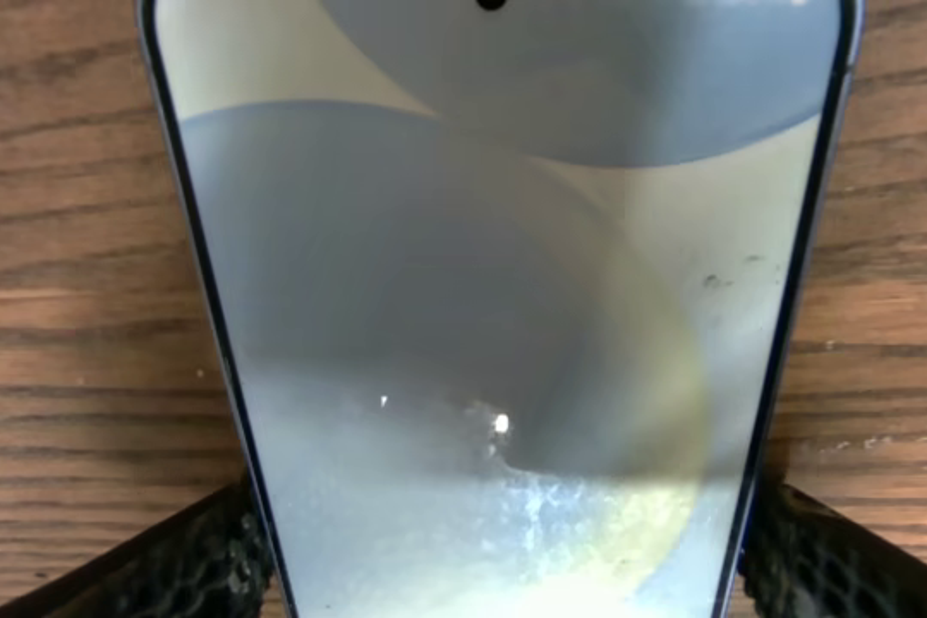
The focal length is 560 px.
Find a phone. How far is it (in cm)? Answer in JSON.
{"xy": [502, 182], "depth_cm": 6.5}
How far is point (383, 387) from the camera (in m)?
0.077
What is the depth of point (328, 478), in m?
0.083
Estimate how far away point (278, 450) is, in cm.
8.2
